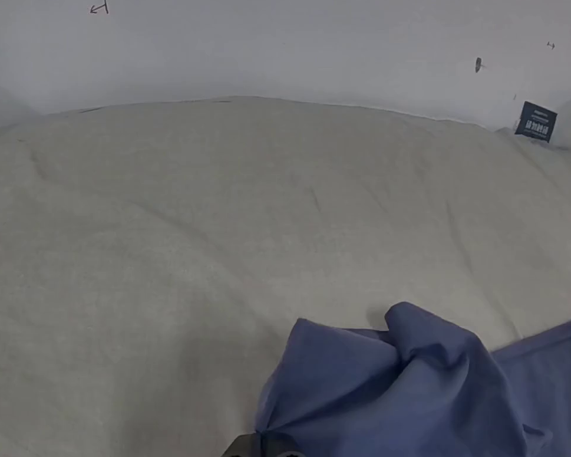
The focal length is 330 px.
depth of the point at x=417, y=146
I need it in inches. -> The point at x=417, y=146 appears at a camera distance of 23.2 inches.
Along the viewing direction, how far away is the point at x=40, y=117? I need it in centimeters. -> The point at x=40, y=117 lies at roughly 73.8 centimeters from the camera.
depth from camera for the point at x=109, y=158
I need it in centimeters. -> From the lens, the point at x=109, y=158 is about 45.0 centimeters away.
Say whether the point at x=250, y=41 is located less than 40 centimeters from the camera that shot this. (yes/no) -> No.
